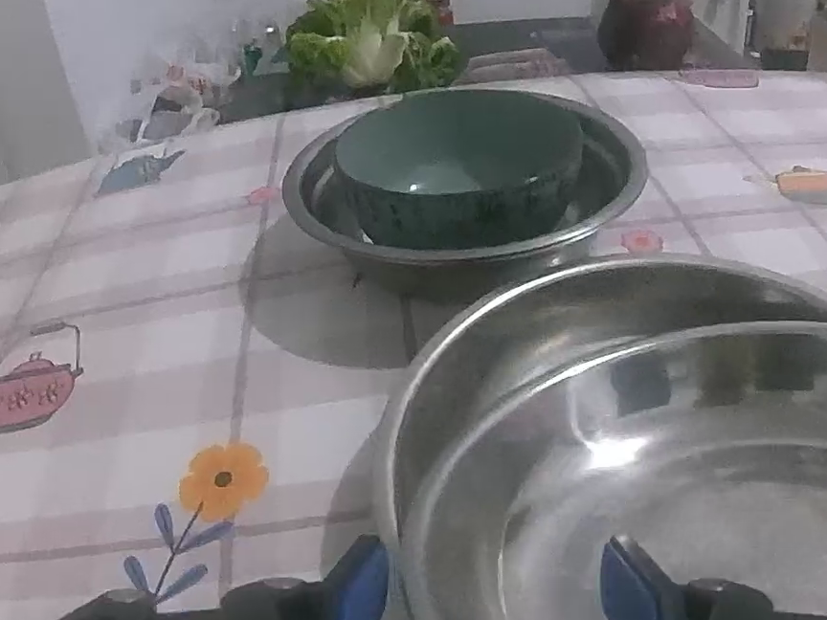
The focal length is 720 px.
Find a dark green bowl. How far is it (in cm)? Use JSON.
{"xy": [441, 170], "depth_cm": 33.9}
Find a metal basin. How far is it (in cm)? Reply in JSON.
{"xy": [766, 455], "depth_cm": 19.7}
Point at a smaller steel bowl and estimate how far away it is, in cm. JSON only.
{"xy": [612, 179], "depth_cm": 30.9}
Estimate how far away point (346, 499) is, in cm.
24.2
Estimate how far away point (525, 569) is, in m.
0.17
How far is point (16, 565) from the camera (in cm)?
22.1
